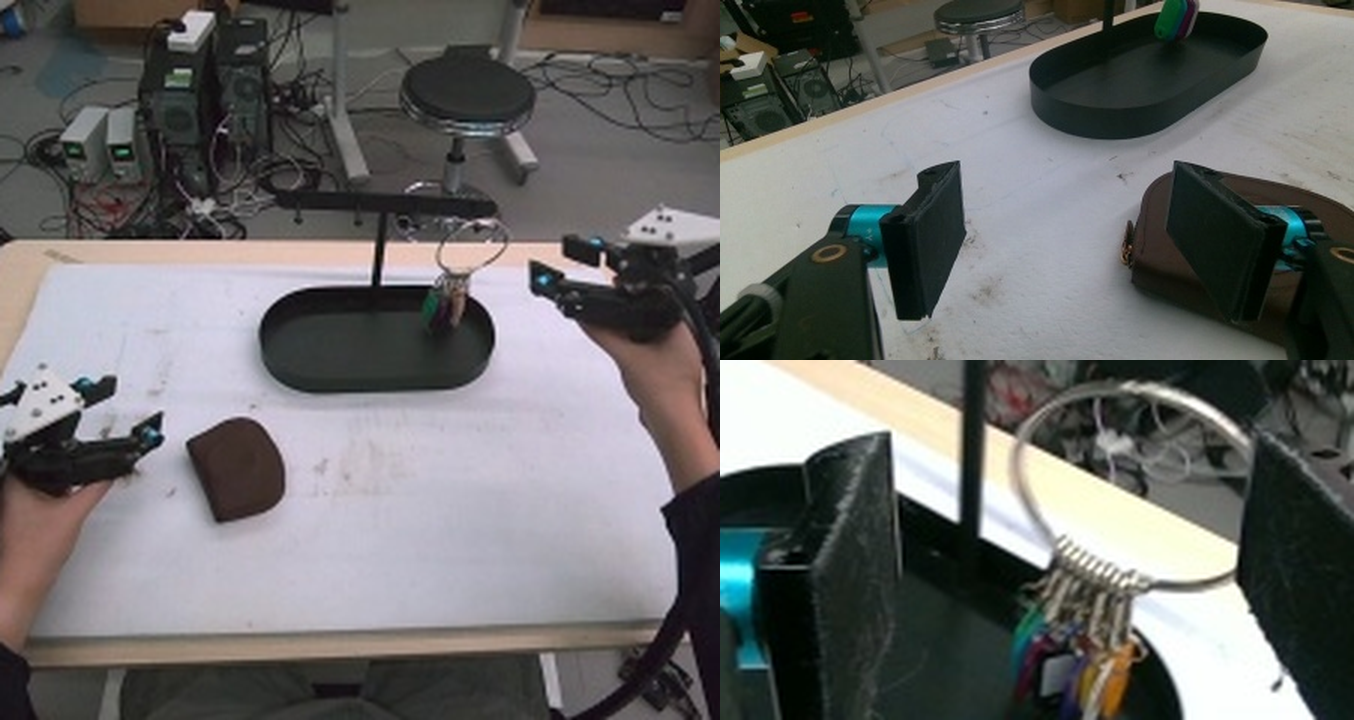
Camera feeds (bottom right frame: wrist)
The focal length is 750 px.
distance from camera to the spot at (910, 691) (mm) ... 353
the spot at (1077, 597) distance from viewpoint (mm) ... 281
depth of the spot at (1143, 546) (mm) ... 463
